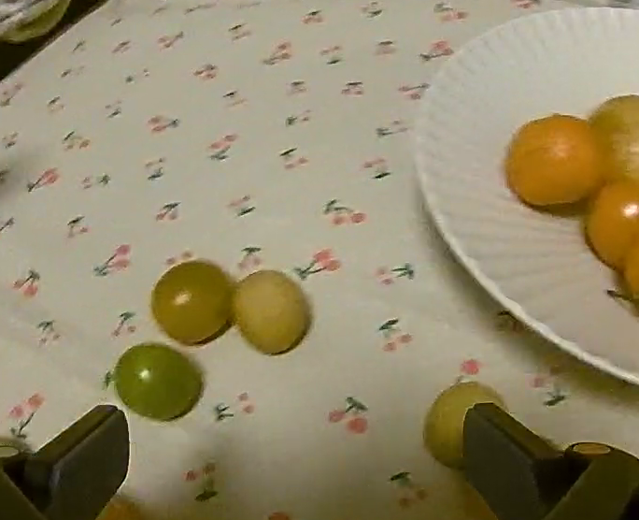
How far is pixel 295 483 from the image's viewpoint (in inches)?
8.64

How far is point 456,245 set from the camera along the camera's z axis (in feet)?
0.717

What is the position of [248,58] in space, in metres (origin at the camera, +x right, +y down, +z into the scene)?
(-0.039, -0.114, 0.380)

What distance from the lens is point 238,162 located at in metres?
0.323

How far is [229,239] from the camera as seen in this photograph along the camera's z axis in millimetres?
293

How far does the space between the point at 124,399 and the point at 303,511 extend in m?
0.073

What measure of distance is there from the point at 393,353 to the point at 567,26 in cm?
17.9

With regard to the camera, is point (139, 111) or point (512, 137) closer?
point (512, 137)

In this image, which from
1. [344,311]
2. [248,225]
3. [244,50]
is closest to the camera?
[344,311]

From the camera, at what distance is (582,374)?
0.766 feet

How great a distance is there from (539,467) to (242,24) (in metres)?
0.350

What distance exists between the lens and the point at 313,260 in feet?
0.923

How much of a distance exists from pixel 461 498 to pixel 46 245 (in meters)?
0.210

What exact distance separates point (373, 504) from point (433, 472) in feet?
0.074

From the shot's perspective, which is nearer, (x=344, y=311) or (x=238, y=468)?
(x=238, y=468)

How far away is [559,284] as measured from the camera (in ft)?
0.741

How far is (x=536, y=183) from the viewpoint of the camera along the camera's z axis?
24.6cm

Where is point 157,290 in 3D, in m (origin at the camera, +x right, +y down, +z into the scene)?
(-0.060, 0.011, 0.253)

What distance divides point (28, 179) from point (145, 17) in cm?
14.6

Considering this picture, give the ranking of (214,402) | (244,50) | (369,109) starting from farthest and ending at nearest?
(244,50), (369,109), (214,402)

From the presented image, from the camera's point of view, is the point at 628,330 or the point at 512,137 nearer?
the point at 628,330

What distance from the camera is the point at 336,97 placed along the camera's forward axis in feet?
1.136

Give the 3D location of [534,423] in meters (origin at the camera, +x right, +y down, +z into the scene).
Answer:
(0.073, 0.055, 0.223)
